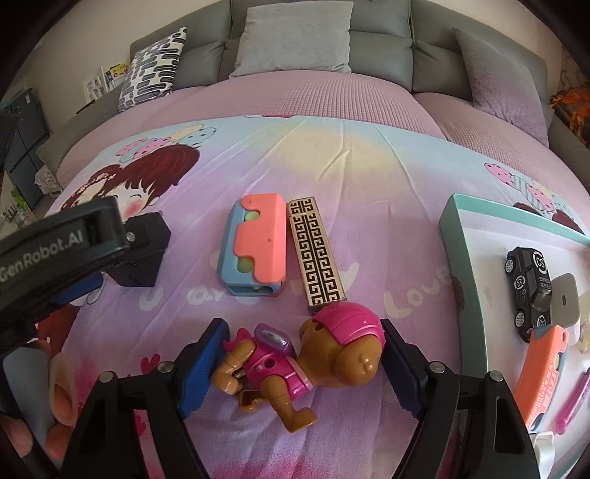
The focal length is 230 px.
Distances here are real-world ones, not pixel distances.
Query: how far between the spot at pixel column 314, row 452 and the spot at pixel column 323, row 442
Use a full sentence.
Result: The straight-line distance between the spot at pixel column 314, row 452 and the spot at pixel column 323, row 442 is 0.7 cm.
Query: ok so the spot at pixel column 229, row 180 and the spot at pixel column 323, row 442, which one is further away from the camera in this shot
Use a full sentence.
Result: When the spot at pixel column 229, row 180 and the spot at pixel column 323, row 442 are compared by camera distance, the farther is the spot at pixel column 229, row 180.
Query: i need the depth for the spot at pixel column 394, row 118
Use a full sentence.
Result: The range from the camera to the spot at pixel column 394, row 118 is 30.9 cm.
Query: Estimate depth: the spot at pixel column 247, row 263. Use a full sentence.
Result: Relative to the camera, the spot at pixel column 247, row 263 sits at a depth of 12.6 cm.
